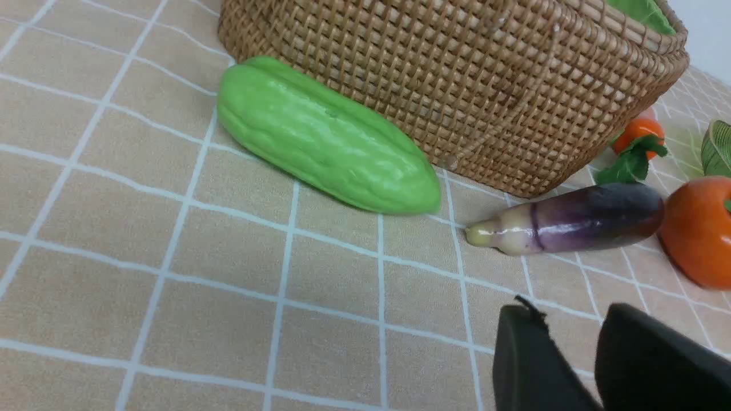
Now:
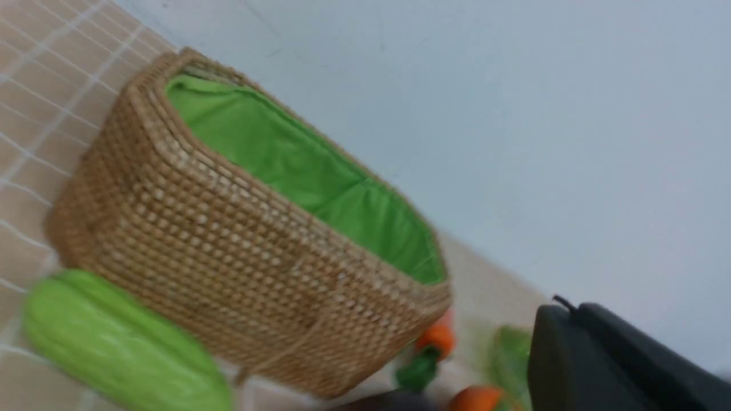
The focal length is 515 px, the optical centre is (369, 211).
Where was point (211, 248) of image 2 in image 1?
[397, 14]
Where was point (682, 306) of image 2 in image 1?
out of view
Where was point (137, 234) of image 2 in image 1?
[316, 9]
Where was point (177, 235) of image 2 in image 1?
[359, 3]
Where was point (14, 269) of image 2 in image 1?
[201, 76]
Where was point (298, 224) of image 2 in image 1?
out of view
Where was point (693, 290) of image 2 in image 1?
out of view
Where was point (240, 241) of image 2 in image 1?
[430, 0]
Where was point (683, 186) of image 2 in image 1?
out of view
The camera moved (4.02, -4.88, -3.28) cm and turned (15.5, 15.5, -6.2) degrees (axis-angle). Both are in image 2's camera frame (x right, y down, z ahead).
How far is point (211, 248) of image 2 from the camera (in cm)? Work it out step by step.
Match in image 1: (397, 14)
Lens distortion: small
With the camera's turn undone = (397, 14) rotated by (-15.5, -15.5, 6.2) degrees = (271, 157)
Parallax in y = 157 - 248 = -91 px
Pixels from centre = 157 - 211 = -54 px
Depth = (focal length * move down - pixels from centre * move ahead) / parallax = (515 * (-4.88) - (-54) * (-3.28)) / (-91) = (-2513.2 - 177.12) / (-91) = -2690.32 / (-91) = 29.6 cm
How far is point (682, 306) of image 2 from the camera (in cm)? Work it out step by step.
Match in image 1: out of view, so can't triangulate
Depth ~ 108.0 cm
